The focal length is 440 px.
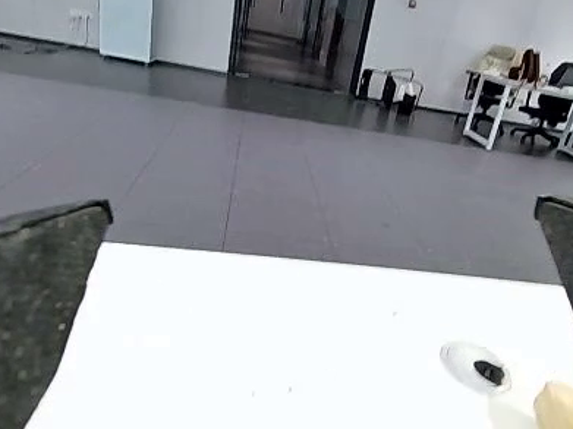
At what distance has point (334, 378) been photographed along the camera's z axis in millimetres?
356

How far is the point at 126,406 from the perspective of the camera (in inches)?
12.39

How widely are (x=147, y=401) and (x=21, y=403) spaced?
0.264 metres

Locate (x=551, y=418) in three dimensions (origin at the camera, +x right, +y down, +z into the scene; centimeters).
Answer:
(19.4, 15.0, 30.6)

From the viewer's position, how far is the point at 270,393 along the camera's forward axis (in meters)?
0.337

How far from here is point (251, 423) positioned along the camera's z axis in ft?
1.018

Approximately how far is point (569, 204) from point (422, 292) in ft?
1.425

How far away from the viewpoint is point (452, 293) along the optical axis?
0.496m

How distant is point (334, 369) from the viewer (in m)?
0.365

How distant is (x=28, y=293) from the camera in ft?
0.262

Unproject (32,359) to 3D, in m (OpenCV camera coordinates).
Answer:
(-0.041, 0.024, 0.081)

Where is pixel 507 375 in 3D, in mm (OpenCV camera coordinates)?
(200, 147, 381)

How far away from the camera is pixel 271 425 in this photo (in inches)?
12.22

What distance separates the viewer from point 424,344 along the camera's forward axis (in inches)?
16.08

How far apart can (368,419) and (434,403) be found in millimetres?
61
